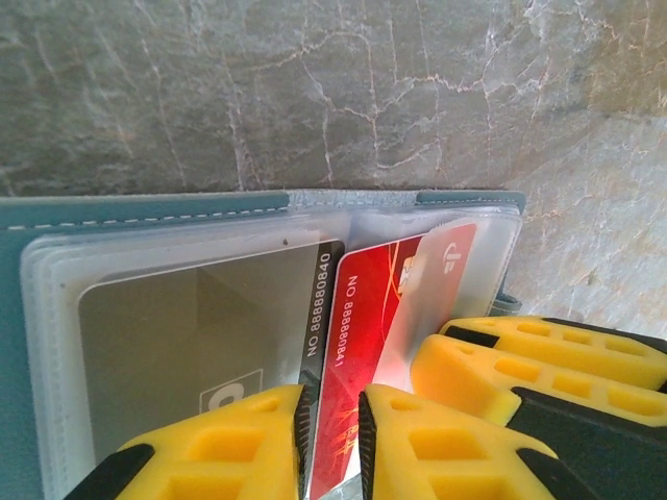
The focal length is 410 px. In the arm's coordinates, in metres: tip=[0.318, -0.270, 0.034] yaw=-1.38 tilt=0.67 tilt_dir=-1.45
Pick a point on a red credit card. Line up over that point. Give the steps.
Red credit card: pixel (373, 280)
Going straight down, the gripper lands at: (304, 373)
Offset right in the image ≈ 0.022 m
Offset up in the image ≈ 0.019 m
Image right, in the arm's axes = (cos(yaw), sin(yaw)) = (cos(-1.38), sin(-1.38)) = (0.190, -0.982)
Image up, in the arm's axes = (-sin(yaw), cos(yaw)) = (0.982, 0.190)
Move = offset right × image right + offset up × image up = 0.022 × (0.190, -0.982) + 0.019 × (0.982, 0.190) = (0.023, -0.018) m
Target = tip + move = (0.318, -0.270) + (0.023, -0.018) = (0.341, -0.288) m
Length of the move = √(0.023² + (-0.018)²) = 0.029 m
Already lined up (within 0.02 m)? 0.029 ≥ 0.02, so no
